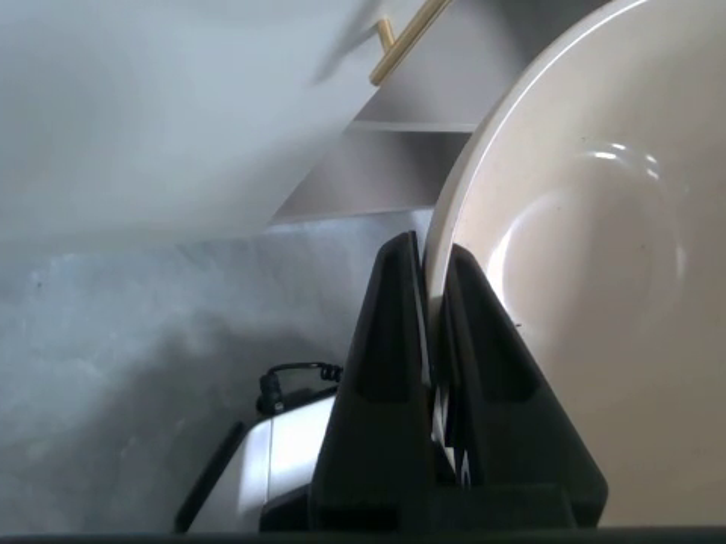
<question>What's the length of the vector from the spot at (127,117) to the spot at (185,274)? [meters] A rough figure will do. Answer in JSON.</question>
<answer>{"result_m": 0.47}</answer>
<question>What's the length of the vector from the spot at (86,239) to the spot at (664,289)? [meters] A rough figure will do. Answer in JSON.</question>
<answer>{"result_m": 0.63}</answer>
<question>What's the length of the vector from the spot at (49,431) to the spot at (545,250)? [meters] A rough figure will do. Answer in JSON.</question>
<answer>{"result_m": 0.76}</answer>
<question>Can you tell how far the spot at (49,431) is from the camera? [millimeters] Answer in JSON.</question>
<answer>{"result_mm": 697}</answer>
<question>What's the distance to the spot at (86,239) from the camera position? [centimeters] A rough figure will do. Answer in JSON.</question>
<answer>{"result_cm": 61}</answer>
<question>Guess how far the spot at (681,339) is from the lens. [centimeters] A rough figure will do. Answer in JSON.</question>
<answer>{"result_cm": 16}</answer>
